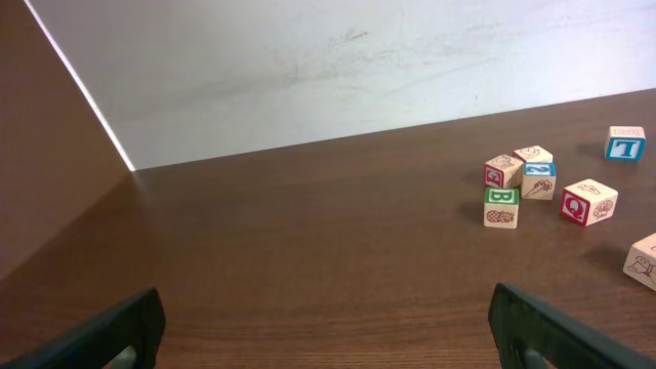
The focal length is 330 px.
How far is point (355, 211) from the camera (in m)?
0.419
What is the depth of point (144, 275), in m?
0.400
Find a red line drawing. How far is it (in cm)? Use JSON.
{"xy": [497, 216], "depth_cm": 33.5}
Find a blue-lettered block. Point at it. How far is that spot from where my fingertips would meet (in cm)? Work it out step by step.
Where the fingertips would meet: pixel (325, 302), depth ≈ 9.5 cm
Blue-lettered block: pixel (625, 141), depth ≈ 38.0 cm
Forward = object depth - fingertip depth = 38.0 - 9.5 = 28.5 cm
Right of the fingertips ≈ 34.4 cm
Down from the fingertips ≈ -8.4 cm
Straight-line distance = √(forward² + right² + down²) = √(28.5² + 34.4² + (-8.4)²) = 45.5 cm
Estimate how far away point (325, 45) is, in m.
0.543
